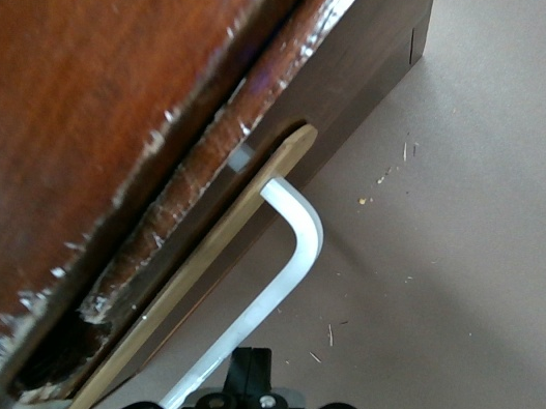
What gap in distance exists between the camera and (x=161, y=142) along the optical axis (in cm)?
8.8

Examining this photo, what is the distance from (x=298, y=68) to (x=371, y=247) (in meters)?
0.210

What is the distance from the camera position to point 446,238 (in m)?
0.265

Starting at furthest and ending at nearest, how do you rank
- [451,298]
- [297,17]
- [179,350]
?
[179,350] → [451,298] → [297,17]

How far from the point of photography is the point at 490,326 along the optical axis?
0.859ft

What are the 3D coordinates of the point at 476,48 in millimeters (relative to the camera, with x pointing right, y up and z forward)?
(126, 97, 250)

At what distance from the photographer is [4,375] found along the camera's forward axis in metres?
0.114

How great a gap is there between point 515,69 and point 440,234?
11.0 centimetres

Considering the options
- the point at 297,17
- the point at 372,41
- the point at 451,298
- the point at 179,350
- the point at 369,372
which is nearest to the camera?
the point at 297,17

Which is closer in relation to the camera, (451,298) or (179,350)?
(451,298)

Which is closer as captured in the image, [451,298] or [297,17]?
[297,17]

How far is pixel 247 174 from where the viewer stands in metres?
0.121

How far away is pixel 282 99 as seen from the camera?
0.314 feet

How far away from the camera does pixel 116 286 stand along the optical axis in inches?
4.27

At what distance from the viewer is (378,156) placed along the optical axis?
0.273 m

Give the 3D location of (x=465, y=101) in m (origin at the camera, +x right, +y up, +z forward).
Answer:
(0.122, 0.065, 0.255)

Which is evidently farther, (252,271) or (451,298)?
(252,271)

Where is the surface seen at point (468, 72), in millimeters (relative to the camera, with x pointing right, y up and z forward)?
(123, 82, 253)

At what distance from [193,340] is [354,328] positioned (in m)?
0.135

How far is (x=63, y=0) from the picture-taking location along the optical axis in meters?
0.090

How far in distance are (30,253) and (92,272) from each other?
15 millimetres

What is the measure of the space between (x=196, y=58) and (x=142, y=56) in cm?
1.2

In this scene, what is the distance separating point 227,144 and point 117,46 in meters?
0.031
